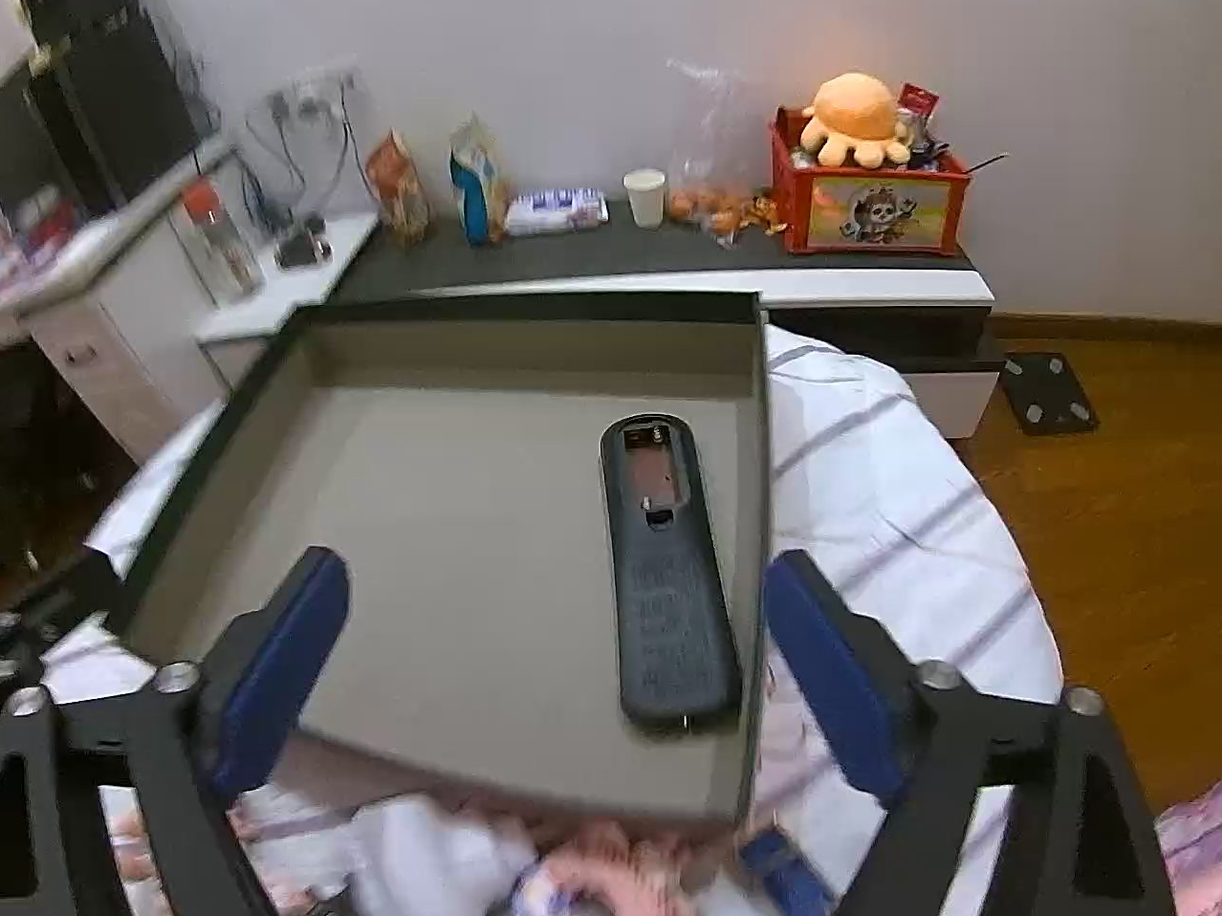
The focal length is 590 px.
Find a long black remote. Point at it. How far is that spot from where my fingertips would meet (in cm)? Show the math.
Where the fingertips would meet: pixel (558, 562), depth ~ 12.9 cm
Long black remote: pixel (678, 662), depth ~ 20.3 cm
Forward = object depth - fingertip depth = 20.3 - 12.9 = 7.4 cm
Right of the fingertips ~ 4.6 cm
Down from the fingertips ~ 6.2 cm
Total distance = sqrt(forward**2 + right**2 + down**2) = sqrt(7.4**2 + 4.6**2 + 6.2**2) = 10.7 cm
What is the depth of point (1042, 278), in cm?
105.6
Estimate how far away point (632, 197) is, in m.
1.012
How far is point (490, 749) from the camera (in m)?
0.201
